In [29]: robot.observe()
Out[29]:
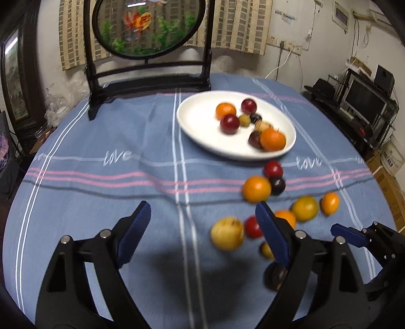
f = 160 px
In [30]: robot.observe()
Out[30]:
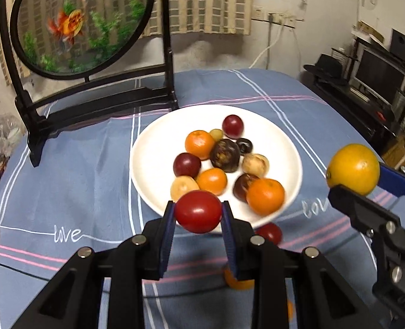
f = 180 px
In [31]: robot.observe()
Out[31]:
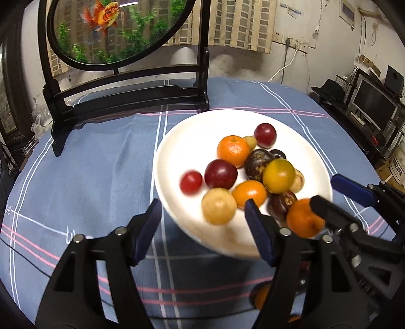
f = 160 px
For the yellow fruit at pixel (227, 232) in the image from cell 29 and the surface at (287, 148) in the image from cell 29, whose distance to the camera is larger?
the surface at (287, 148) in the image from cell 29
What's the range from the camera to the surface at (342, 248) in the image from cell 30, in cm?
about 18.2 centimetres
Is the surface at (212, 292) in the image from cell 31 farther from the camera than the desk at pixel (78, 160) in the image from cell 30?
no
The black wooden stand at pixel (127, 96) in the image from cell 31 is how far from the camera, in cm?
about 27.3 centimetres
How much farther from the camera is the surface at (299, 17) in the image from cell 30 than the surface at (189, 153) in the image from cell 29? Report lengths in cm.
51.5 centimetres
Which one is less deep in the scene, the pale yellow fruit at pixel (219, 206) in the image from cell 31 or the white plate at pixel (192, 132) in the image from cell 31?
the pale yellow fruit
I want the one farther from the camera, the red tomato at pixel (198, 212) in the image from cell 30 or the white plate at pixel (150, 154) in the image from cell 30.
the white plate
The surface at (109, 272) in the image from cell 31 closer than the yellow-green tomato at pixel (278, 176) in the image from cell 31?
yes
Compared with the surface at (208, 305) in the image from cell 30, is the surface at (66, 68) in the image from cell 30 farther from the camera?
yes
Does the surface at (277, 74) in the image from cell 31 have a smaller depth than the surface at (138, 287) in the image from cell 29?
no
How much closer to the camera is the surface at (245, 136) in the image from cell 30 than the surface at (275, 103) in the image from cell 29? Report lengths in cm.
9.2 centimetres
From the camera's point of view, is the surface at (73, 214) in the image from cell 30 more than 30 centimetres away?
no
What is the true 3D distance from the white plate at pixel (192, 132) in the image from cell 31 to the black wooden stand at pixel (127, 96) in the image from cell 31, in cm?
about 16.6 centimetres
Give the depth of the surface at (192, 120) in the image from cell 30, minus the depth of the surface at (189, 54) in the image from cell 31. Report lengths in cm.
-41.3 centimetres
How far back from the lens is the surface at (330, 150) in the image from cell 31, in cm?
about 25.1 centimetres
